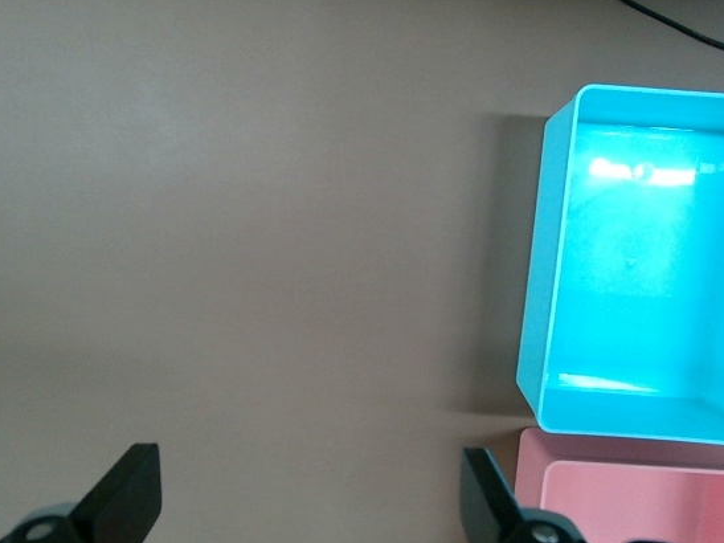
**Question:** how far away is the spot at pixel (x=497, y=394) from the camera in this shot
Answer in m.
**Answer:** around 0.584 metres

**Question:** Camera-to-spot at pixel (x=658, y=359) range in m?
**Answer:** around 0.581 metres

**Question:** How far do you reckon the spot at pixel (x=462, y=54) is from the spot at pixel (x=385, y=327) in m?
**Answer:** around 0.304 metres

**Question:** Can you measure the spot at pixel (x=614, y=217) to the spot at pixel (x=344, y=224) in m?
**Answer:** around 0.295 metres

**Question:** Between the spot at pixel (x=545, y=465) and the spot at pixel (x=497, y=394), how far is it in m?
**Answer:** around 0.102 metres

